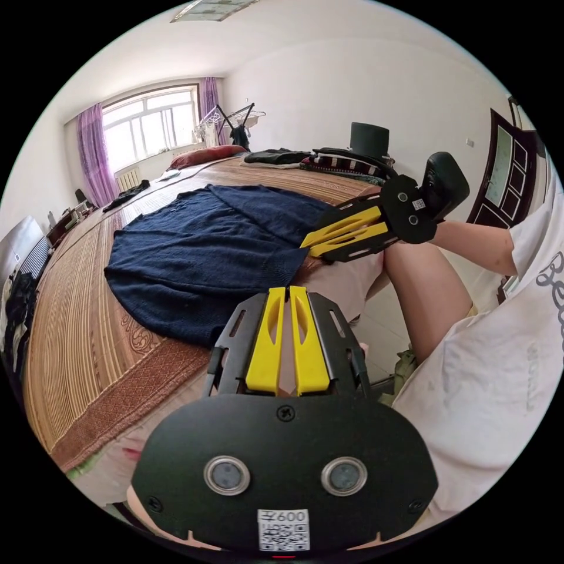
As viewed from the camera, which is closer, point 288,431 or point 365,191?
point 288,431

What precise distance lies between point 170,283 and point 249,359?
29.7 centimetres

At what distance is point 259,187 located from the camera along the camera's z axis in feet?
2.124

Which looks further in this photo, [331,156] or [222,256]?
[331,156]

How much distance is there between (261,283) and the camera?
0.972 feet

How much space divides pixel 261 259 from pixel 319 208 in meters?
0.300

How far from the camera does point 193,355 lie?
0.203 metres

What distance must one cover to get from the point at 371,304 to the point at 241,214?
110.9 centimetres

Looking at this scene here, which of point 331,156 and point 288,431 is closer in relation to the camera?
point 288,431

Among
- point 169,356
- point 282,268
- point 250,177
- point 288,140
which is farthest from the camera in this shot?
point 288,140

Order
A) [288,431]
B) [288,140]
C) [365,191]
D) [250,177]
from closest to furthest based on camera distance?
[288,431] → [365,191] → [250,177] → [288,140]

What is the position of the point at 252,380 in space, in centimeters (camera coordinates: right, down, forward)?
(-1.4, 4.0, 6.4)

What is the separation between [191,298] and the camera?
259 millimetres

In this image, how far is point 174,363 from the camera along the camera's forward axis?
19.3 cm

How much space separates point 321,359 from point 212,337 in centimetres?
18.0

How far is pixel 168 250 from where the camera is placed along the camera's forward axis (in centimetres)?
35.9

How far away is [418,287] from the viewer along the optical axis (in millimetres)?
388

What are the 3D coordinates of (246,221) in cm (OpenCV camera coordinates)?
(-11.6, -20.1, 47.1)

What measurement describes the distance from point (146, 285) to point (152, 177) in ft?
17.606

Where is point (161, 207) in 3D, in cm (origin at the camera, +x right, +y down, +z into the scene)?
(-60.2, -39.1, 62.5)

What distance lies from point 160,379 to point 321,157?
1138 mm

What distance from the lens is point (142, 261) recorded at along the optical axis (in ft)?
1.098

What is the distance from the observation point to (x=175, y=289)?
28.0cm
